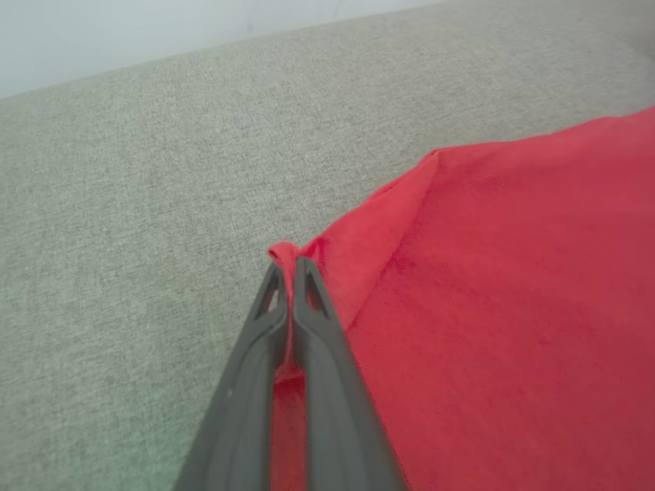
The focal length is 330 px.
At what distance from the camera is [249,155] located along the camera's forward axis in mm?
149

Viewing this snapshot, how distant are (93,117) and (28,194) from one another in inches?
2.13

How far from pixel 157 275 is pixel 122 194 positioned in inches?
1.79

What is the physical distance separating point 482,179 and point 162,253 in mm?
140

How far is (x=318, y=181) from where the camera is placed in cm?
14.4

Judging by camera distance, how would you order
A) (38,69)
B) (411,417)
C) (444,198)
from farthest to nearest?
1. (38,69)
2. (444,198)
3. (411,417)

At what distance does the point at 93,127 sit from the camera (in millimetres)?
155

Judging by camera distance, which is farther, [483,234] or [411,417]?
[483,234]

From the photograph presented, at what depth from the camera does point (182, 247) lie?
0.122 m

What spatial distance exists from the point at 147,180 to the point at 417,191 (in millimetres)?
117

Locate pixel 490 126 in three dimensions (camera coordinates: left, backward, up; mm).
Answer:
(-79, -171, 58)

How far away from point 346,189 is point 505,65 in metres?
0.138

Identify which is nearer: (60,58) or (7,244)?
(7,244)

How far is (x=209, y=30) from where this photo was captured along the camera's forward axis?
0.340m

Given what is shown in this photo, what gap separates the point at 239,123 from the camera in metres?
0.160

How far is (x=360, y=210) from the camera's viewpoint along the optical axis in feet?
0.448

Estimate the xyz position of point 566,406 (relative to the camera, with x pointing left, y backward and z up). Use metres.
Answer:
(-0.079, -0.113, -0.053)

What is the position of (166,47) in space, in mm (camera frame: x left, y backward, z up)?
(169, -332, 210)

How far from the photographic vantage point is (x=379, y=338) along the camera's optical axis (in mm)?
115

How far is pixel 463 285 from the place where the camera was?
12.8 centimetres

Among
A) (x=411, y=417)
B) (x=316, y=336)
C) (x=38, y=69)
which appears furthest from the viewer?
(x=38, y=69)

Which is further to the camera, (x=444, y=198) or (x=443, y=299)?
(x=444, y=198)

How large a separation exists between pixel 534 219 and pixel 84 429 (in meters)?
0.184
